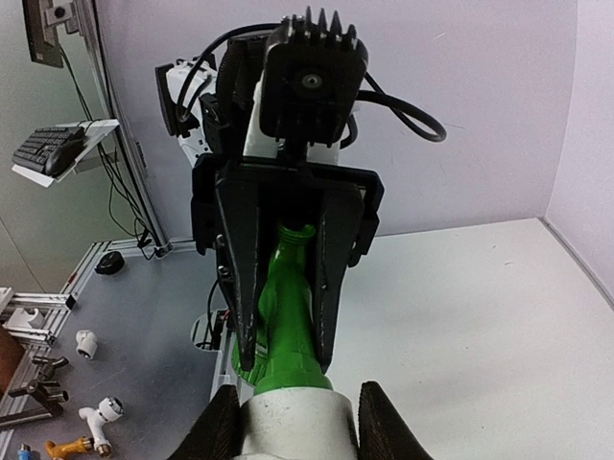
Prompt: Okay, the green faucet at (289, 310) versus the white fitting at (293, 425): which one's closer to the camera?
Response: The white fitting

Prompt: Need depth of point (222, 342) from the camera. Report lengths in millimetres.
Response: 562 millimetres

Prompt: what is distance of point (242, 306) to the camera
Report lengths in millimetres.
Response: 118 millimetres

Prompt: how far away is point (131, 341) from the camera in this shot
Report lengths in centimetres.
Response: 57.6 centimetres

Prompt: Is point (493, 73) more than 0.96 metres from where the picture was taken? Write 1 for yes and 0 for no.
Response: 0

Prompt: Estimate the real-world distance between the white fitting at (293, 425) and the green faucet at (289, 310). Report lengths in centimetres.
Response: 5.2 centimetres

